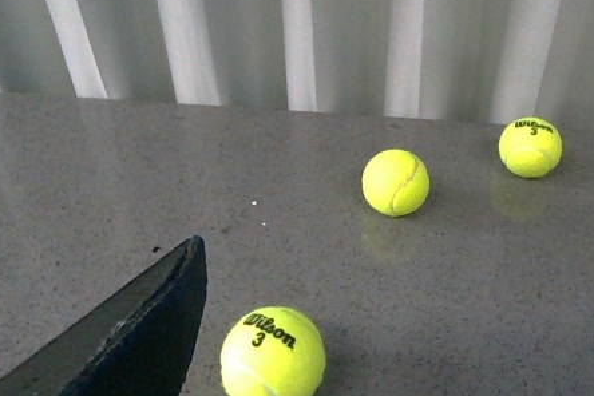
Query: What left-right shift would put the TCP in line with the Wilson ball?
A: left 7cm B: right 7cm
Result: A
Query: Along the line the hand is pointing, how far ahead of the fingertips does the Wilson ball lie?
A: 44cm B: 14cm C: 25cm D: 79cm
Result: B
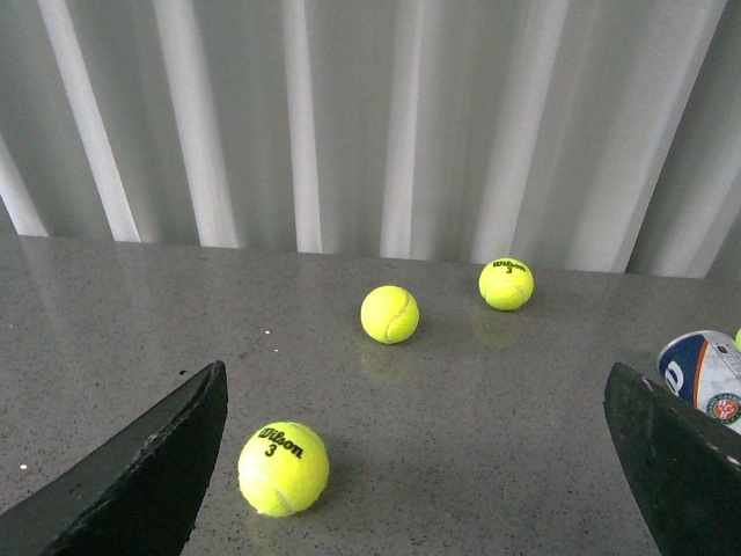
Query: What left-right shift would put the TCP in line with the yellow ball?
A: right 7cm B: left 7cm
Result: B
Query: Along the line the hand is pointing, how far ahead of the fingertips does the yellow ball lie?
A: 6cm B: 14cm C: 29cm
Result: B
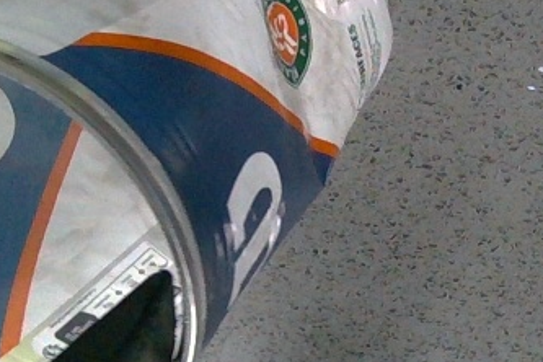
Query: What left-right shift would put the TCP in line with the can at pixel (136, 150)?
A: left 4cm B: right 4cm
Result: A
